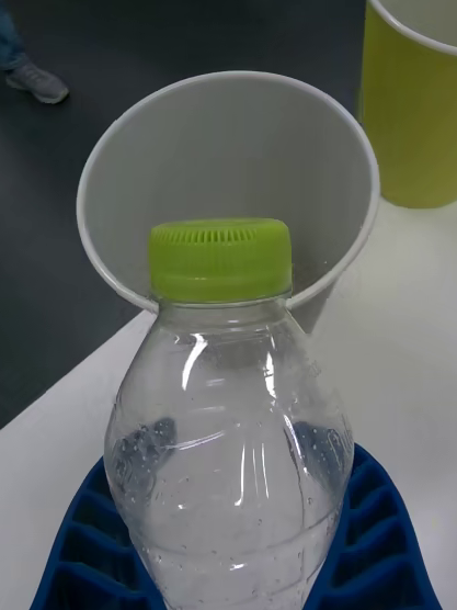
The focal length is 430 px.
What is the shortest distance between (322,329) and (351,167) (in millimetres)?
212

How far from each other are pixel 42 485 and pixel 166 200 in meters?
0.32

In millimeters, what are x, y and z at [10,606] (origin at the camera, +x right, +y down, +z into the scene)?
(-207, 286, 412)

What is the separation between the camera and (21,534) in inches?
17.12

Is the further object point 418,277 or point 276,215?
point 418,277

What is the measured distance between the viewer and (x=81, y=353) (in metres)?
1.28

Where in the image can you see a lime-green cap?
(220, 260)

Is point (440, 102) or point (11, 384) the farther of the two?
point (11, 384)

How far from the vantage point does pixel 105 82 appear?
168.4 centimetres

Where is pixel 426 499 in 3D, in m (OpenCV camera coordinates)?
(0.189, 0.185, 0.405)

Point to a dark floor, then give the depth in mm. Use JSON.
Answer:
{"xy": [42, 168], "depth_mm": 1556}

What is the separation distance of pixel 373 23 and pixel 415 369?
0.33m

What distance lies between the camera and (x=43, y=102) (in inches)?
65.09

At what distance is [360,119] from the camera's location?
49.2cm

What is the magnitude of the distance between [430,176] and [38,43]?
1954 mm

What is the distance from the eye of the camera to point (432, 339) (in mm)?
462

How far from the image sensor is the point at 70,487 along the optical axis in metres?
0.45

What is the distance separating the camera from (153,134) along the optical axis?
348 millimetres

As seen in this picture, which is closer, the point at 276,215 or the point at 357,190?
the point at 357,190
